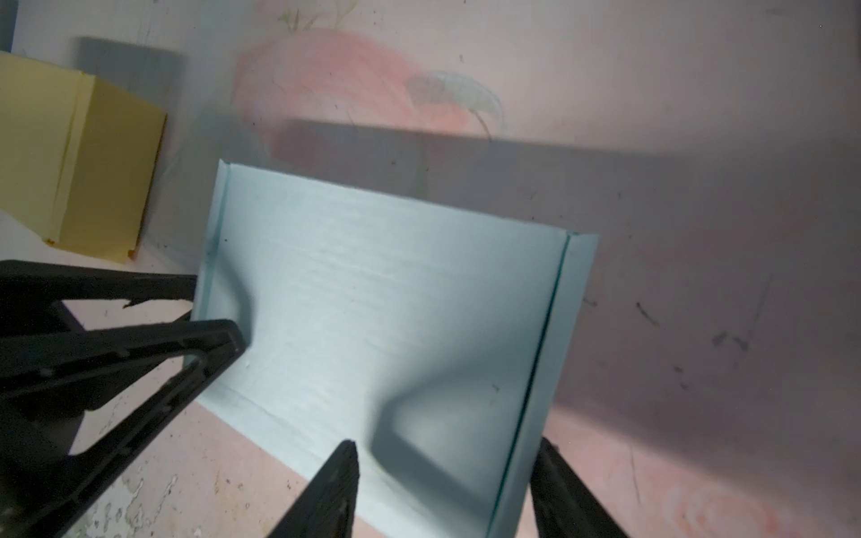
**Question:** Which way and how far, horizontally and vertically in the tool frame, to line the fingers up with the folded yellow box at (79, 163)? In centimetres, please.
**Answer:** 22 cm to the left; 6 cm up.

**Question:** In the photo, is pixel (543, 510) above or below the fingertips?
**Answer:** Below.

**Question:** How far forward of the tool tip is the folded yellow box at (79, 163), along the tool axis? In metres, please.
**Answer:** Around 0.14 m.

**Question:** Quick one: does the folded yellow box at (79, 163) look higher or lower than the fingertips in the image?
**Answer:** Higher.

